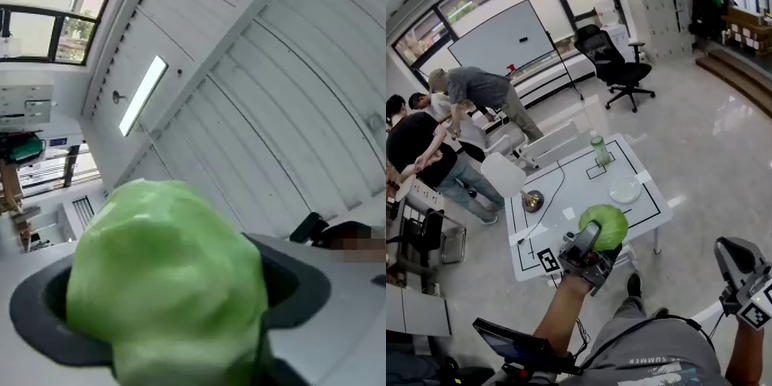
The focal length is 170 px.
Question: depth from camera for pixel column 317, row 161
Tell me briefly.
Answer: Estimated at 1.31 m.

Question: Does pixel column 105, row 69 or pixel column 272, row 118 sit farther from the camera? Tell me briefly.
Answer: Probably pixel column 105, row 69.

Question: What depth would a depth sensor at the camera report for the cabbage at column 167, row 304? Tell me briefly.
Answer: Roughly 0.07 m.

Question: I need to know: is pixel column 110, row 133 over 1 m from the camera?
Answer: Yes

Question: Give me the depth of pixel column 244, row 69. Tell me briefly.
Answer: Approximately 1.33 m.

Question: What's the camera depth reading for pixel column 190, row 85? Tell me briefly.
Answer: Around 1.58 m.

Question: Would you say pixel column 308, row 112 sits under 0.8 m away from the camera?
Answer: No

